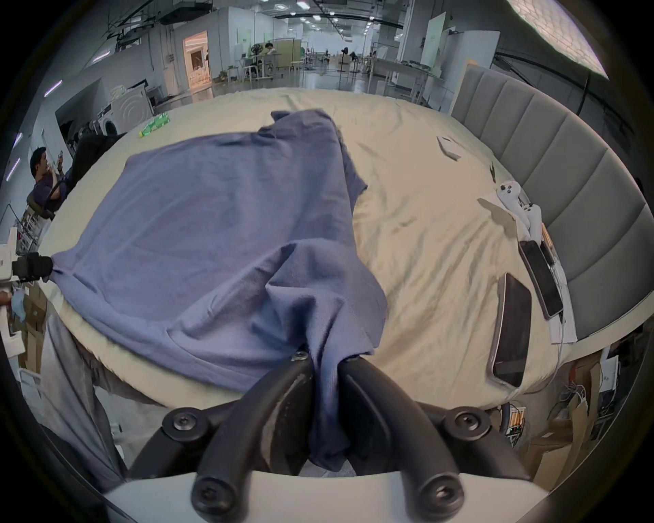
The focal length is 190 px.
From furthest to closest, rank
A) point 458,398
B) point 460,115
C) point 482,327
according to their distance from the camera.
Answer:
point 460,115
point 482,327
point 458,398

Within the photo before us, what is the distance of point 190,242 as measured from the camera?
8.21 inches

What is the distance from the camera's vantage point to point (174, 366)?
133 mm

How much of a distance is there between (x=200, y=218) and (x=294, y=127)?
0.251 m

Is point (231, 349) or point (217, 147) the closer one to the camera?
point (231, 349)

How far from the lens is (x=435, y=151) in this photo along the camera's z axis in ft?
1.277

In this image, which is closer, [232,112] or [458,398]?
[458,398]

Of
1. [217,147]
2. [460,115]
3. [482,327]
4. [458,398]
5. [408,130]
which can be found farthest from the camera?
[460,115]

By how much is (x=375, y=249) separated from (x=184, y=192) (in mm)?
315

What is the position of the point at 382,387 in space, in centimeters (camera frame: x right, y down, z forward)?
(2.1, 4.9, 6.3)

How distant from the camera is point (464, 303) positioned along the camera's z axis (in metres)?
0.195

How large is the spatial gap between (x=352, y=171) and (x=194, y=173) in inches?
11.41

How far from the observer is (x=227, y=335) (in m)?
0.148

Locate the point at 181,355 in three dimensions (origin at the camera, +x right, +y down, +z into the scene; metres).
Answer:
(-0.137, 0.088, 0.134)

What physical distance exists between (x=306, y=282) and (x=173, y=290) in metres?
0.163

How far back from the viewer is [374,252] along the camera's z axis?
221mm

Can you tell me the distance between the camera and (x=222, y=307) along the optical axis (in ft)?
0.488

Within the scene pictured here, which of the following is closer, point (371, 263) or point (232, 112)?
point (371, 263)

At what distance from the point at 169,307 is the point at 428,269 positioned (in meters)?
0.305

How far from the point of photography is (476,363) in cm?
15.9

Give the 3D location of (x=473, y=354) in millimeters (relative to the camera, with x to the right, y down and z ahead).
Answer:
(168, 107, 164)

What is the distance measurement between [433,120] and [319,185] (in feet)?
2.361

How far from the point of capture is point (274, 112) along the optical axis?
346mm
